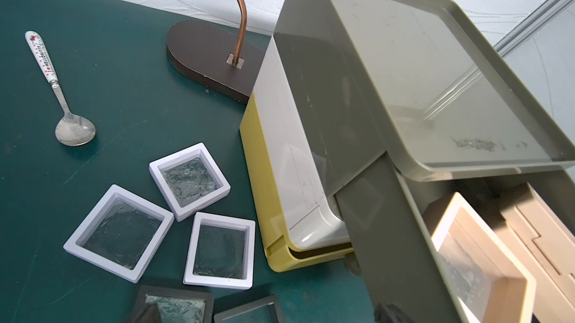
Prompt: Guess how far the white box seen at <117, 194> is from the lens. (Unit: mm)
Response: 251mm

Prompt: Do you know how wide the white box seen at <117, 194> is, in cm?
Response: 7.1cm

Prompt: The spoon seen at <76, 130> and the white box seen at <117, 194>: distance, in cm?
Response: 8.5cm

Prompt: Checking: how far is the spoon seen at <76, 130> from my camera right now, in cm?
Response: 26.5cm

